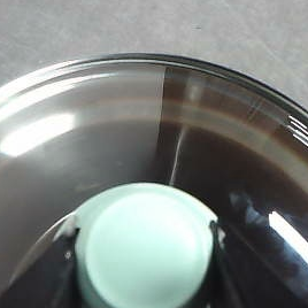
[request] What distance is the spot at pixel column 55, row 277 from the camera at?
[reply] approx. 9.7 cm
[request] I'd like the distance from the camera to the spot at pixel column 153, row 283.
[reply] approx. 10.3 cm
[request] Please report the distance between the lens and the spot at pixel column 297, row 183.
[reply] approx. 16.5 cm
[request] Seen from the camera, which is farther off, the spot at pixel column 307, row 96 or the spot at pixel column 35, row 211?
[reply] the spot at pixel column 307, row 96
